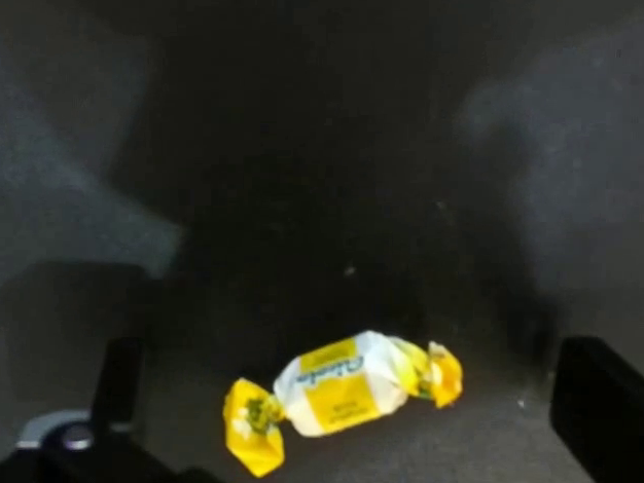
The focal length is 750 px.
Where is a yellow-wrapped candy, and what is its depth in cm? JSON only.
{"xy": [350, 381], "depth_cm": 15.3}
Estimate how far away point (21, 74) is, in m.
0.151
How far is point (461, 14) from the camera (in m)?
0.146
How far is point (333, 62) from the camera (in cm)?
14.9
